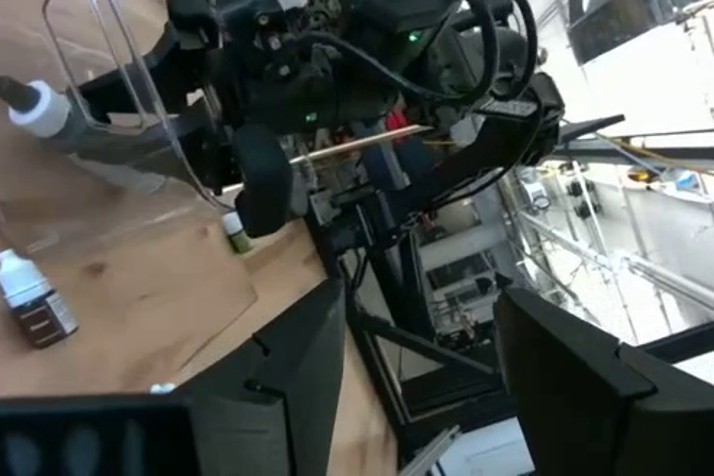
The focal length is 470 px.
the small bottle at (41,314) length estimate	1.9 inches
depth reading for the small bottle at (41,314)	8.4 inches
